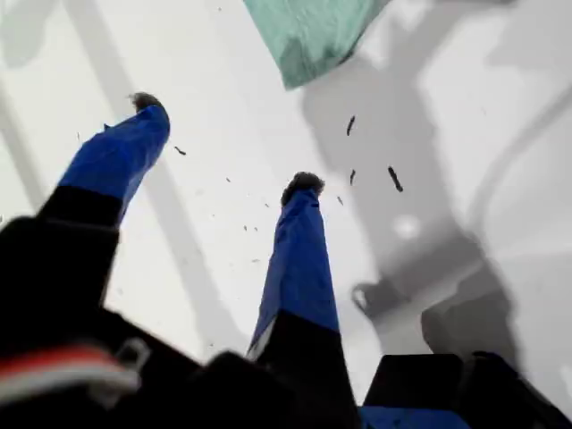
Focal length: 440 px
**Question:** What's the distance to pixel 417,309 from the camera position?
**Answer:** Looks like 0.260 m.

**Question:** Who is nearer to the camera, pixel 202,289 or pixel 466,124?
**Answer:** Pixel 466,124 is closer to the camera.

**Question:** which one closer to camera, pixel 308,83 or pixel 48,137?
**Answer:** That would be pixel 308,83.

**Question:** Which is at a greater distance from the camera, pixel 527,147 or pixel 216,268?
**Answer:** The more distant is pixel 216,268.

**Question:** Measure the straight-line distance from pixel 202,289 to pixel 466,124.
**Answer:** Close to 0.217 m.

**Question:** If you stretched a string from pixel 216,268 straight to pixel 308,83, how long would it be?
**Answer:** About 0.150 m, straight-line.

